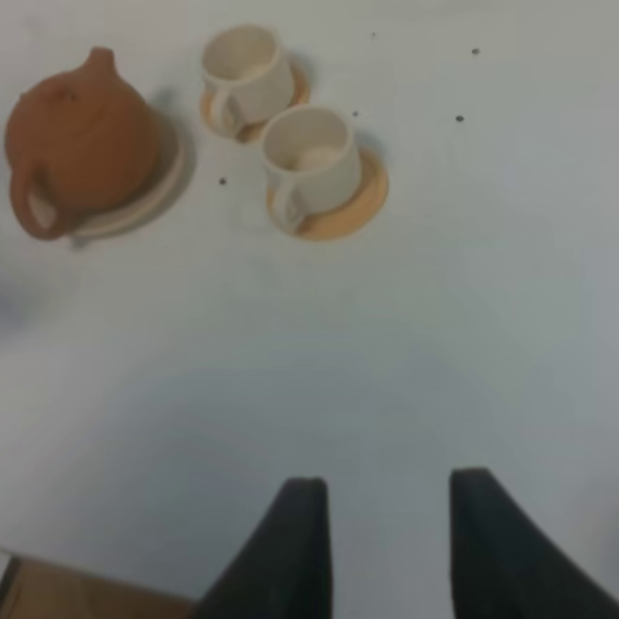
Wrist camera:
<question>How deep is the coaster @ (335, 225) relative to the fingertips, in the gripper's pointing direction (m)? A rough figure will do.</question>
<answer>0.35 m</answer>
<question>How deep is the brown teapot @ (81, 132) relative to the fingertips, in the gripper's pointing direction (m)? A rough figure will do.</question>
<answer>0.36 m</answer>
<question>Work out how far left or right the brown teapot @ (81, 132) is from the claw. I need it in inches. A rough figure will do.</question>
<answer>left 6 in</answer>
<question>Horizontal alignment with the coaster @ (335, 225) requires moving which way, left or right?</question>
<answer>left</answer>
